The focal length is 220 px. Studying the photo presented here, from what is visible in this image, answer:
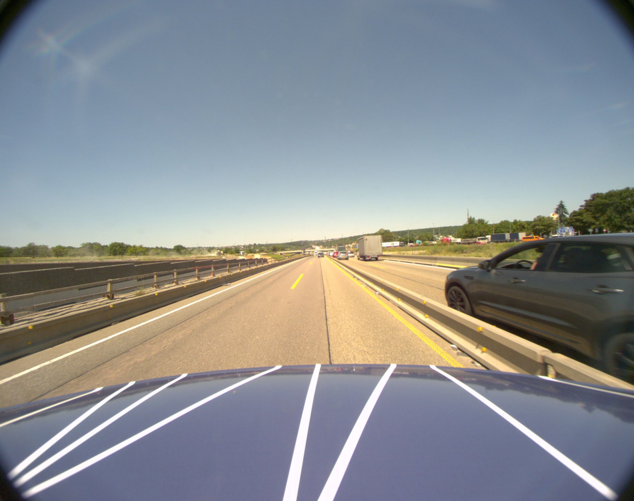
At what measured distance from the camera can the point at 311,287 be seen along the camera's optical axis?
10018 mm

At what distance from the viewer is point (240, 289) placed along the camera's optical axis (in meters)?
10.6

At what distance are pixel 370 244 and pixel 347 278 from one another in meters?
15.9

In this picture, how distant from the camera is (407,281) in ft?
36.3

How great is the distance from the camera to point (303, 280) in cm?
1265

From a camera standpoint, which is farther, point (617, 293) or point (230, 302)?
point (230, 302)

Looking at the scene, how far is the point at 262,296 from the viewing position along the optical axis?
338 inches

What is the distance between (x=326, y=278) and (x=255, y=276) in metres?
6.05

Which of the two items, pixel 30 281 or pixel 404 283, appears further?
pixel 30 281

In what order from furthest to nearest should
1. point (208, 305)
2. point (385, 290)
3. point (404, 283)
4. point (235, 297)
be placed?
1. point (404, 283)
2. point (235, 297)
3. point (208, 305)
4. point (385, 290)

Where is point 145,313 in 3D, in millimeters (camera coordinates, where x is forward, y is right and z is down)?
(6553, -5078, 1767)

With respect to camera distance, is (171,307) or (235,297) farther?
(235,297)

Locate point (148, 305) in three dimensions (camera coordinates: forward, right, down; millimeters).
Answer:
(6742, -5145, 1592)

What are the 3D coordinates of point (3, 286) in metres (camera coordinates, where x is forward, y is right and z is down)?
(24.80, -35.09, 3.77)

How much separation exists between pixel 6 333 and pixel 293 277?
442 inches

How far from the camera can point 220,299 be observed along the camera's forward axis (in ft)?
27.7

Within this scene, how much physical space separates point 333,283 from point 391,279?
327cm

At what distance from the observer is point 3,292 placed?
976 inches

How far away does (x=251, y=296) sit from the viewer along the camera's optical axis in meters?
8.53

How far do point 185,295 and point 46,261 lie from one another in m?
101

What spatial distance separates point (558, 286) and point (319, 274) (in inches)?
506

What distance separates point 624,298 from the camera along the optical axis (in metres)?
2.46

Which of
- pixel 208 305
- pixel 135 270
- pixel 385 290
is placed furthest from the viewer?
pixel 135 270
